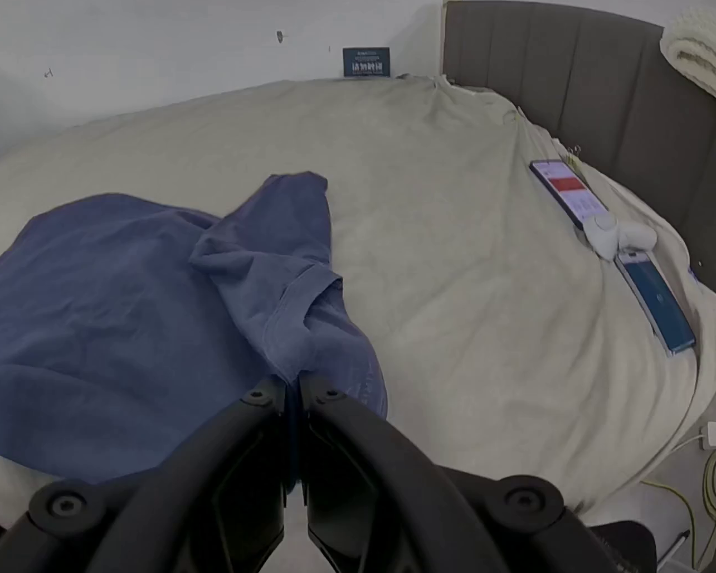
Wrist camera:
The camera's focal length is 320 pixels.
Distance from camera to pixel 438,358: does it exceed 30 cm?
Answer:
No
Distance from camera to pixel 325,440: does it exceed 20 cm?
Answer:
No
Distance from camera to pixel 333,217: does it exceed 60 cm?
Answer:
No
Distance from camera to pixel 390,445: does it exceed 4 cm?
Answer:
Yes
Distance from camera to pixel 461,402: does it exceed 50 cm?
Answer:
No
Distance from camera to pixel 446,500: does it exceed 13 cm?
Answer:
No
